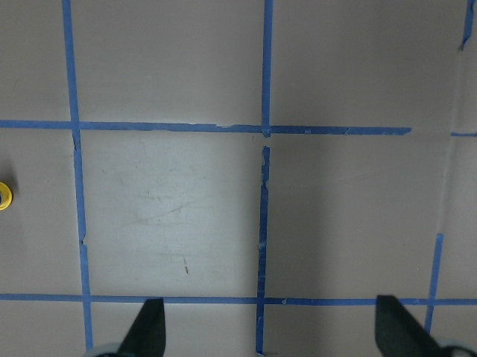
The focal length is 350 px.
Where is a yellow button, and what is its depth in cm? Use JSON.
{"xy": [5, 193], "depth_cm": 43.6}
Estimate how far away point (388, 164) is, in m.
0.444
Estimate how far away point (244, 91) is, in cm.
42.3
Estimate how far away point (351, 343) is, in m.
0.497
